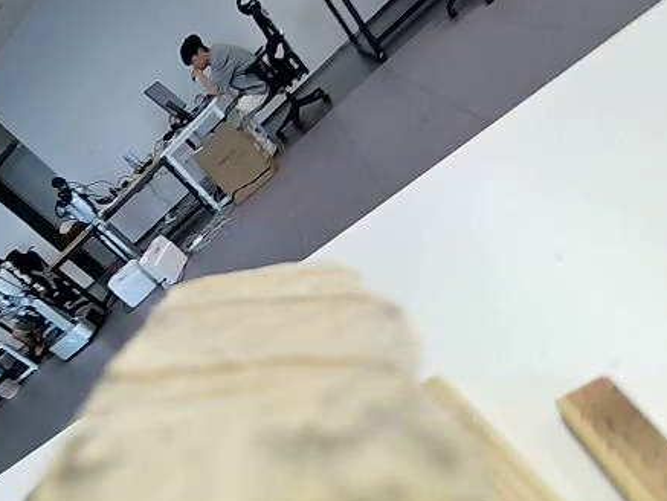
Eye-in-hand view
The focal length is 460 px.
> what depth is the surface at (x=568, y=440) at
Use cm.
22.3 cm
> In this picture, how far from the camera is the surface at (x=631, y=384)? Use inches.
8.9 in
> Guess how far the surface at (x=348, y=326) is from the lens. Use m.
0.080 m
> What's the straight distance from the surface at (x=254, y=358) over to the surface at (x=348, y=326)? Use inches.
0.8 in
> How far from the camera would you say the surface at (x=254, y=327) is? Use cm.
7.4 cm
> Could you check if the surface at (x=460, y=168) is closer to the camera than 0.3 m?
no
